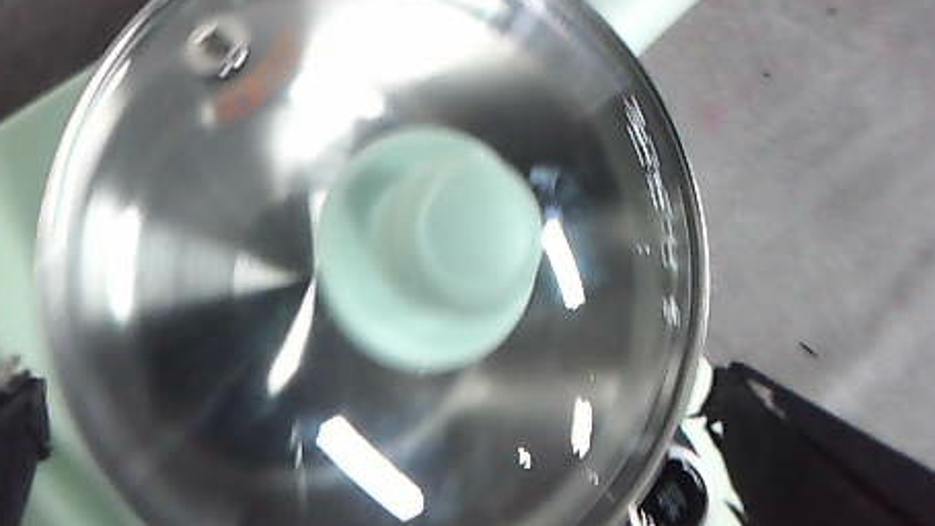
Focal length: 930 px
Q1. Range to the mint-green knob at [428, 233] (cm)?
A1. 17.2cm

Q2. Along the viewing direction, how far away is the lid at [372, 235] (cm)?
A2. 18.5cm

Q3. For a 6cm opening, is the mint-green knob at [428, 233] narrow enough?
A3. Yes

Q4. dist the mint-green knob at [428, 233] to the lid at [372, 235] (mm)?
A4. 17mm

